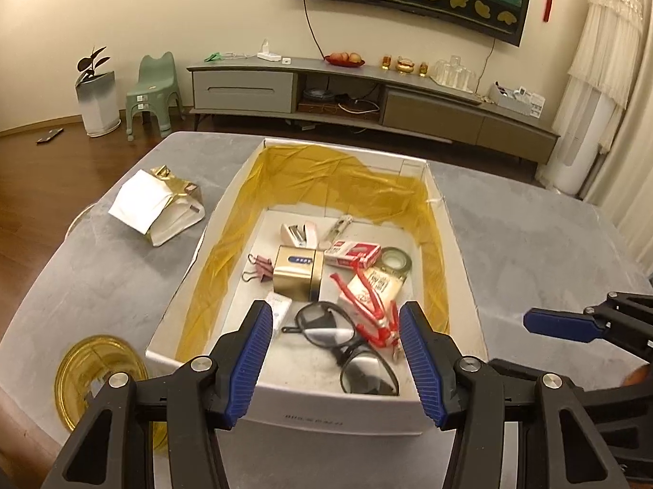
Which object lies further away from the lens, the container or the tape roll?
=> the tape roll
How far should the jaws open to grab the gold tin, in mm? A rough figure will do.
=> 52 mm
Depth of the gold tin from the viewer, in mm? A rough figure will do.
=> 302 mm
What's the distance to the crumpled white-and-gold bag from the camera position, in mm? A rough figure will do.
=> 340 mm
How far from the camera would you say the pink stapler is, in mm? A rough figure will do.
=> 382 mm
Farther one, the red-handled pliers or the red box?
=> the red box
